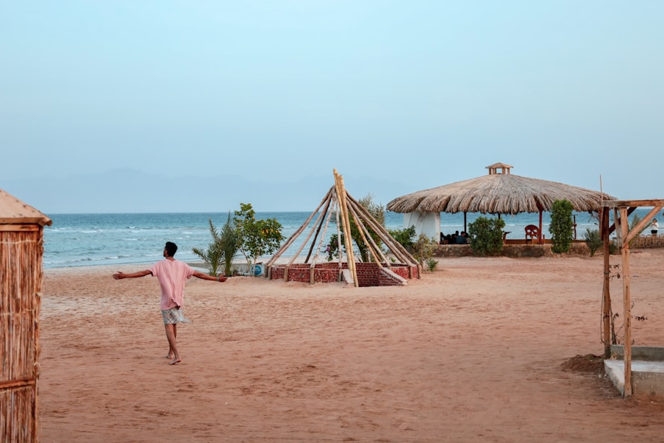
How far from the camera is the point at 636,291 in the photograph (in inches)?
535

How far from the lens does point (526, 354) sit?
8115 millimetres

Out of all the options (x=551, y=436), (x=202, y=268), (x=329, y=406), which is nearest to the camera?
(x=551, y=436)

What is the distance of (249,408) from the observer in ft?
20.0

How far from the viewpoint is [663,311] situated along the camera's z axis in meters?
11.0

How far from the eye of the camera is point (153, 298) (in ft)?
47.8

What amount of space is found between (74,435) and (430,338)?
506 cm

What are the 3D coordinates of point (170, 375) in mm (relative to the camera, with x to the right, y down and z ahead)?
(-1639, 1568, 7273)

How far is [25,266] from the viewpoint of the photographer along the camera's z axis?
4118mm

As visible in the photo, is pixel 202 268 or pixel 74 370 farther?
pixel 202 268

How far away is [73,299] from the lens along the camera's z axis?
1471 centimetres

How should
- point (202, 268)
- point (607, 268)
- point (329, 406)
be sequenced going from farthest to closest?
point (202, 268)
point (607, 268)
point (329, 406)

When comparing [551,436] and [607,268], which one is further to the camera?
[607,268]

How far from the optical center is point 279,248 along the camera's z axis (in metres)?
18.4

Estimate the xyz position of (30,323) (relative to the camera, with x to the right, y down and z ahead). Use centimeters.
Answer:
(-176, 60, 417)

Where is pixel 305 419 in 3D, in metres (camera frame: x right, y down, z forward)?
(-0.21, 1.60, 5.78)

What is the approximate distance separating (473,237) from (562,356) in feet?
51.4

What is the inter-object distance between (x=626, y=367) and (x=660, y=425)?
0.72 m

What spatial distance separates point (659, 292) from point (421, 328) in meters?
5.89

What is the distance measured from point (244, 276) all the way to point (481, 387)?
11.4 m

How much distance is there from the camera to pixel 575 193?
80.9 ft

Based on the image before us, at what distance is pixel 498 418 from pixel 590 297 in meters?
7.68

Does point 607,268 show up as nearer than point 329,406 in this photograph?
No
